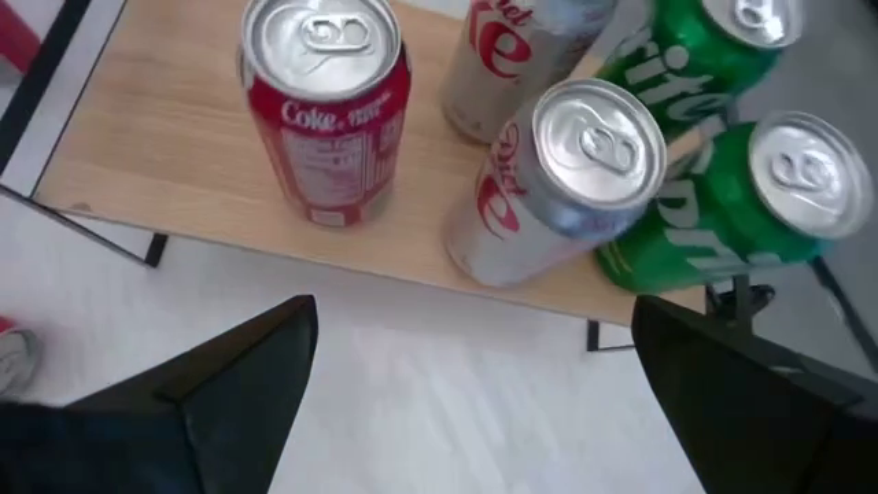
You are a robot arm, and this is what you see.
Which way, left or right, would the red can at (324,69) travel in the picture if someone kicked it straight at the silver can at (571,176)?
Right
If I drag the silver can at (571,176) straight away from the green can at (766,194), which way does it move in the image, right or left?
Left
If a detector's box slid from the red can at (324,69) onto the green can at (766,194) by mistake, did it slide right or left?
Right
